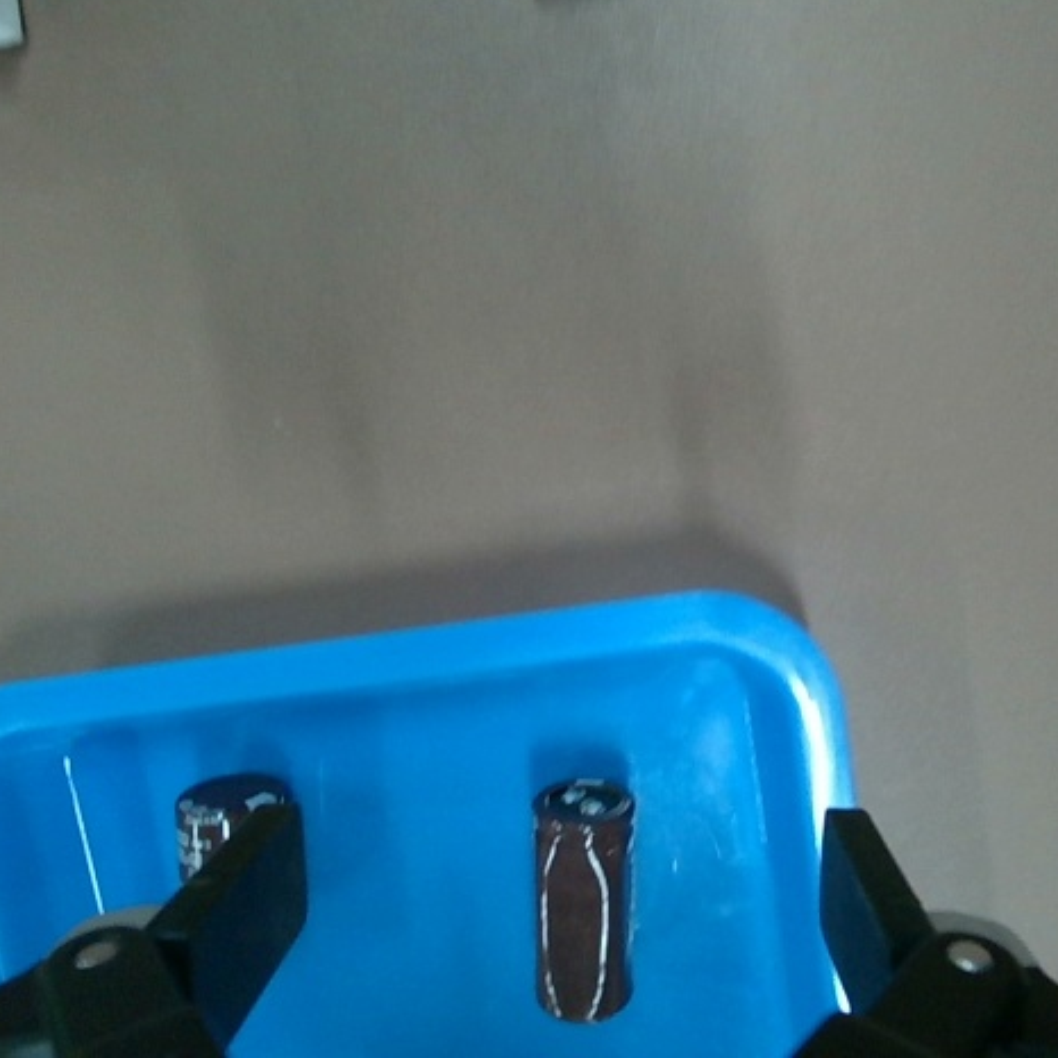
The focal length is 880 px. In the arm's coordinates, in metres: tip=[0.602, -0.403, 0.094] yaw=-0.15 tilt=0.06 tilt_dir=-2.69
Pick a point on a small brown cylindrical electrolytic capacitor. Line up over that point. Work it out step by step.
Small brown cylindrical electrolytic capacitor: at (582, 818)
Spot straight below the gripper: (599, 689)
Offset right in the picture ~ -0.004 m
Offset up in the picture ~ -0.029 m
Picture right, in the arm's axes = (cos(yaw), sin(yaw)) = (cos(-0.15), sin(-0.15)) = (0.989, -0.149)
Picture up, in the arm's axes = (-sin(yaw), cos(yaw)) = (0.149, 0.989)
Move = offset right * picture right + offset up * picture up = -0.004 * (0.989, -0.149) + (-0.029) * (0.149, 0.989) = (-0.008, -0.028) m
Target = tip + move = (0.602, -0.403) + (-0.008, -0.028) = (0.594, -0.431) m
Length of the move = sqrt((-0.008)**2 + (-0.028)**2) = 0.029 m
Lined up before moving (within 0.02 m)? 0.029 >= 0.02, so no
